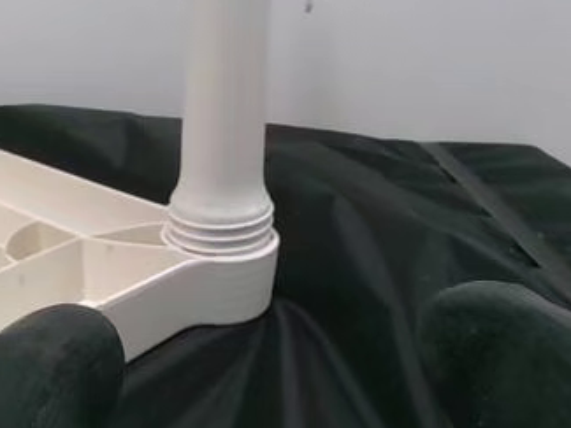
pixel column 419, row 57 depth value: 21.2 inches.
farther from viewpoint pixel column 218, row 279 vs pixel column 484, row 18: Pixel column 484, row 18.
closer to viewer pixel column 30, row 92 vs pixel column 102, row 251: Pixel column 102, row 251.
